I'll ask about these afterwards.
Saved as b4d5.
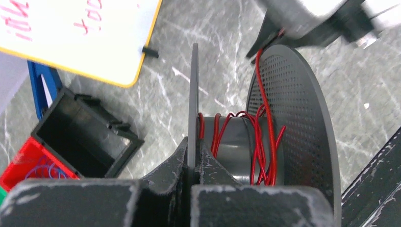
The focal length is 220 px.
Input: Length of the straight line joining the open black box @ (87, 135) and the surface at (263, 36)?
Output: Approximately 44.8 centimeters.
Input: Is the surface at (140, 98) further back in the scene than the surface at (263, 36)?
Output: Yes
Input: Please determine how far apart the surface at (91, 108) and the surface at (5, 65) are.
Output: I get 23.8 centimeters.
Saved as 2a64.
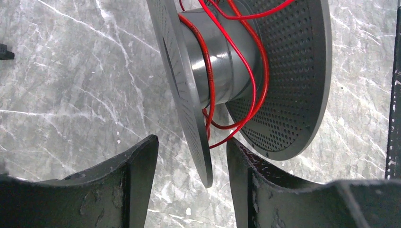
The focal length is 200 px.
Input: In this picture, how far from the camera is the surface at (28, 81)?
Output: Close to 25.7 centimeters.
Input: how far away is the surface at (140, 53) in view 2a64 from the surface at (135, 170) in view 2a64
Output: The distance is about 21.7 centimeters.
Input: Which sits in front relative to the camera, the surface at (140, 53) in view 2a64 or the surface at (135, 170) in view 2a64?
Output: the surface at (135, 170) in view 2a64
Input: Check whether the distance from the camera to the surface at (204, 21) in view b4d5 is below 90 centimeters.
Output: Yes
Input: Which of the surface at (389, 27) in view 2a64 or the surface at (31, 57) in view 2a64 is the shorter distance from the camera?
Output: It's the surface at (31, 57) in view 2a64.
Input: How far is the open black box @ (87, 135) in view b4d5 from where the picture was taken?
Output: 50.1 centimeters, roughly.
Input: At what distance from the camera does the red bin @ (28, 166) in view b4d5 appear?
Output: The camera is 46.7 centimeters from the red bin @ (28, 166) in view b4d5.
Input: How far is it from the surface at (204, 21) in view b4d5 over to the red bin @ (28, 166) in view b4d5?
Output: The distance is about 48.0 centimeters.
